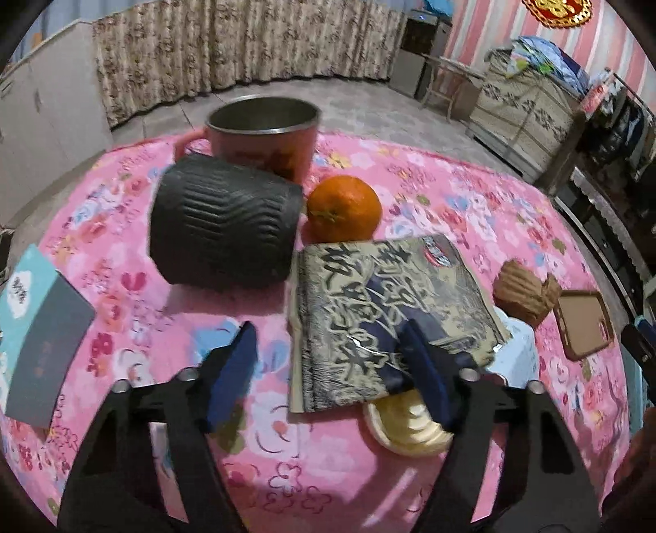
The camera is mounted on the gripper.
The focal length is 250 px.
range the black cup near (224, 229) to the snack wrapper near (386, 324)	9 cm.
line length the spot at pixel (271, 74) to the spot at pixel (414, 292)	238 cm.
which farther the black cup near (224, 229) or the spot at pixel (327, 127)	The spot at pixel (327, 127).
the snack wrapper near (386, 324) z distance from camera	12 cm.
